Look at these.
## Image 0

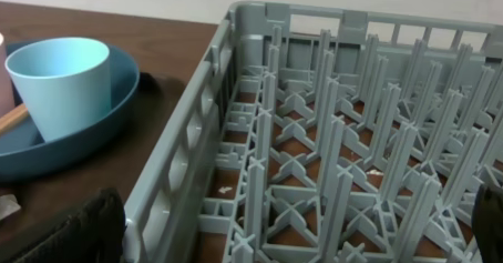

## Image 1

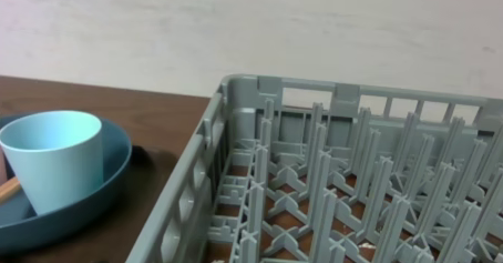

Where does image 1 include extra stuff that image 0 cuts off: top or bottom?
top
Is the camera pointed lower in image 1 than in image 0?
no
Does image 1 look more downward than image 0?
no
